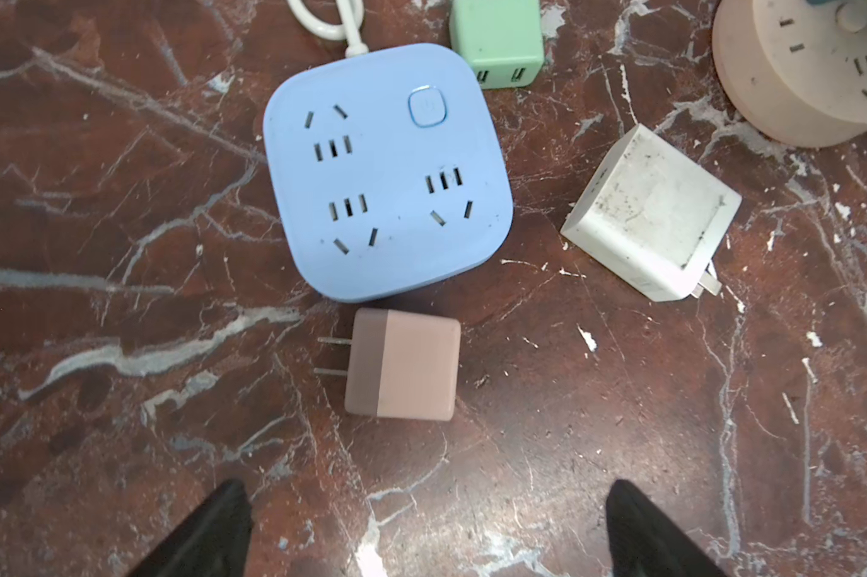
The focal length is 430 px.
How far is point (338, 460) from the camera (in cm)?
19.6
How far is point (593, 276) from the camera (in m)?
0.214
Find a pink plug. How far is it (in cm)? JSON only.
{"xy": [405, 363], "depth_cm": 17.7}
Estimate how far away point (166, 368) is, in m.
0.196
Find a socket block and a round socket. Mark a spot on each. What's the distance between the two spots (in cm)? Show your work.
Socket block: pixel (386, 170), depth ≈ 18.2 cm
Round socket: pixel (811, 79), depth ≈ 20.2 cm
Offset in the image plane ≈ 20.5 cm
Depth offset = 20.2 − 18.2 = 2.0 cm
Distance = √(offset in the image plane² + depth offset²) = √(20.5² + 2.0²) = 20.6 cm
